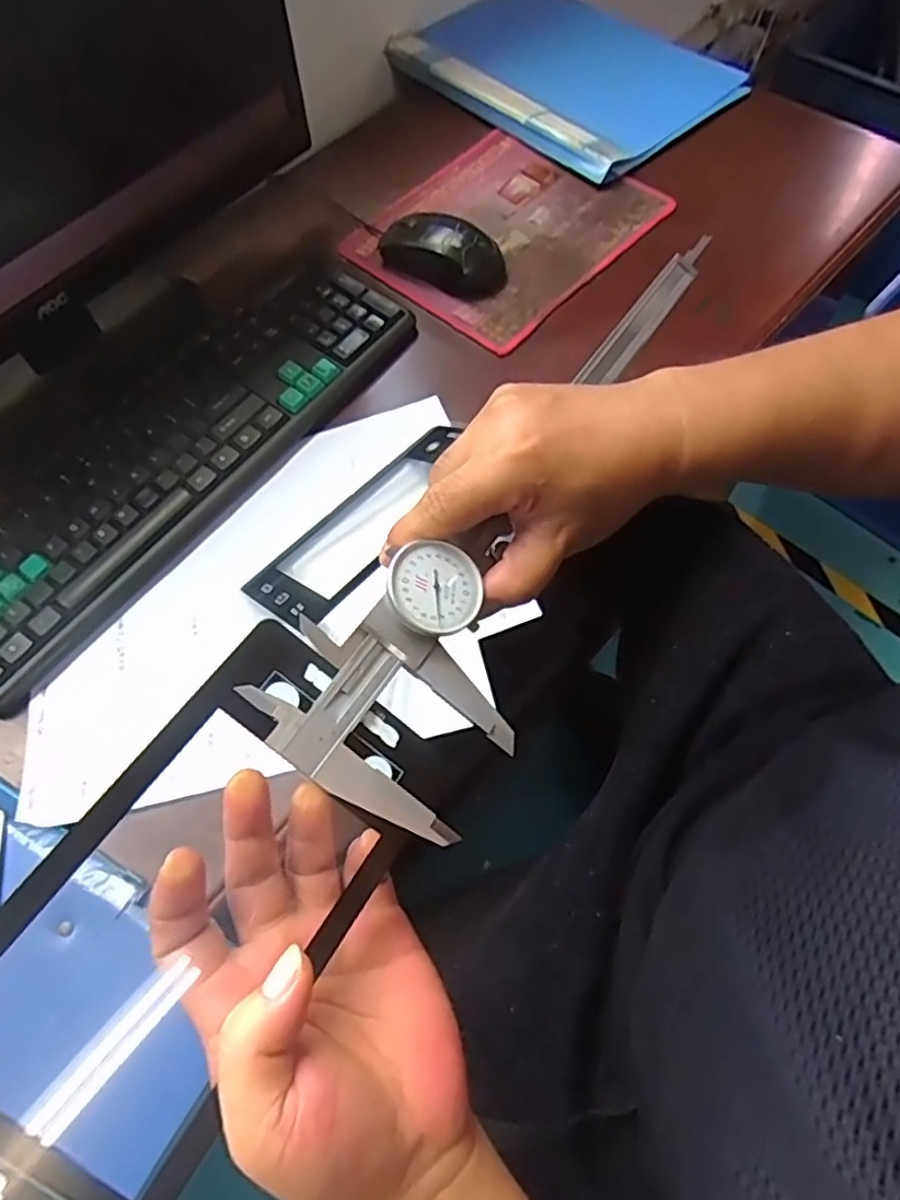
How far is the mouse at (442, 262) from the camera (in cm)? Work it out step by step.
Edges: (386, 229), (506, 283)
Real size ≈ 11.6 cm
Apparent size = sqrt((506 - 386)^2 + (283 - 229)^2) = 132 px
Focal length ≈ 690 px
Distance = focal length * real size / apparent size = 690 * 11.6 / 132 = 60.6 cm
